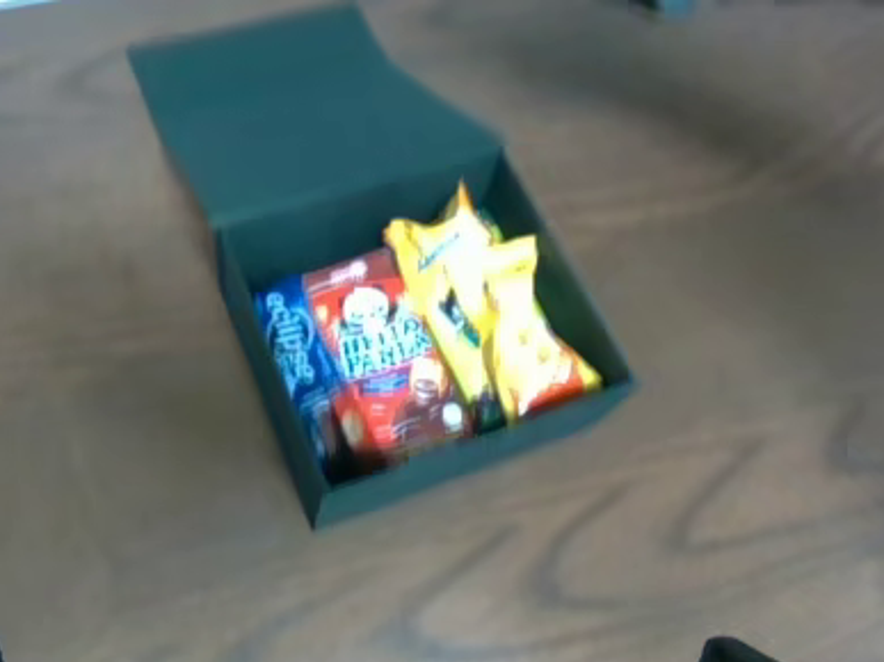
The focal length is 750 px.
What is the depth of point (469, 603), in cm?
45.1
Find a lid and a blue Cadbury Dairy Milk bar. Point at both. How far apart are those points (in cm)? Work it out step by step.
Lid: at (293, 117), depth ~ 53.6 cm
Blue Cadbury Dairy Milk bar: at (282, 309), depth ~ 45.5 cm
Offset across the image ~ 15.0 cm
Depth offset = 53.6 - 45.5 = 8.1 cm
Distance = sqrt(offset across the image**2 + depth offset**2) = sqrt(15.0**2 + 8.1**2) = 17.0 cm
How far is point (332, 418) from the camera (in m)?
0.455
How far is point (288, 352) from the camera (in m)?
0.451
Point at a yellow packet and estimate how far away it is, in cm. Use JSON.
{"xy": [542, 375], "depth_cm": 44.6}
